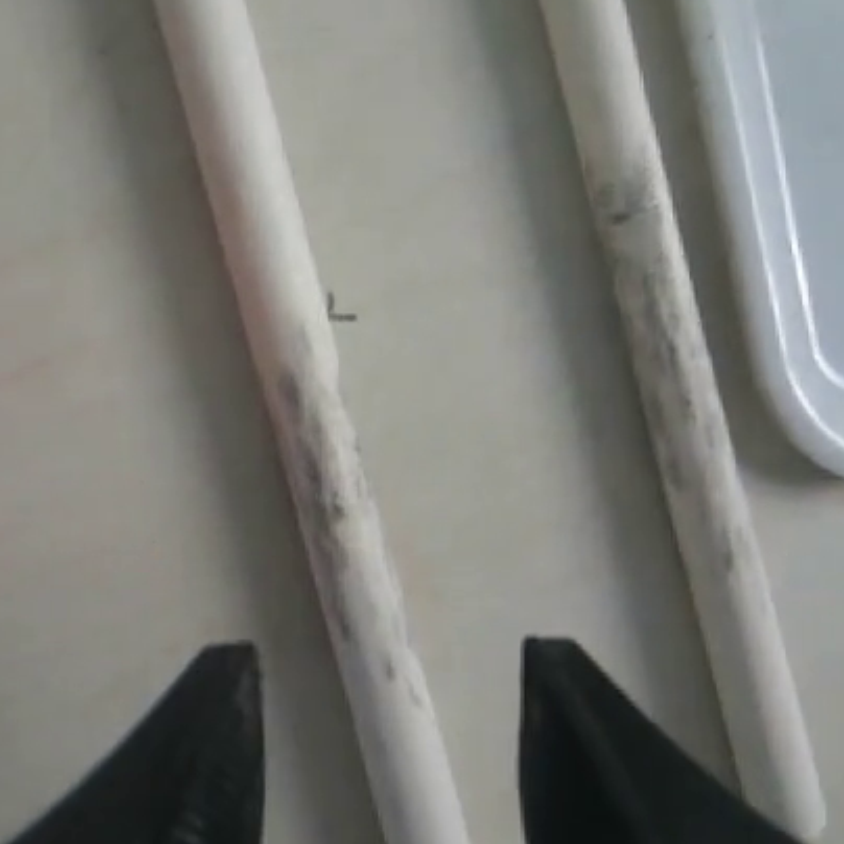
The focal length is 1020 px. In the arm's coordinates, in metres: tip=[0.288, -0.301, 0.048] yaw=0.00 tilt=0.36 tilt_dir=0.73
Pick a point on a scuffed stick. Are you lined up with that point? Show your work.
Scuffed stick: at (205, 19)
Where the gripper would land: (293, 583)
Gap right in the picture ≈ -0.013 m
Gap up in the picture ≈ 0.094 m
Picture right, in the arm's axes = (cos(yaw), sin(yaw)) = (cos(0.00), sin(0.00)) = (1.000, 0.000)
Picture up, in the arm's axes = (-sin(yaw), cos(yaw)) = (0.000, 1.000)
Move = gap right × picture right + gap up × picture up = -0.013 × (1.000, 0.000) + 0.094 × (0.000, 1.000) = (-0.013, 0.094) m
Goal = tip + move = (0.288, -0.301) + (-0.013, 0.094) = (0.275, -0.207) m
Length of the move = √((-0.013)² + 0.094²) = 0.095 m
Lined up (within 0.02 m)? 0.095 ≥ 0.02, so no
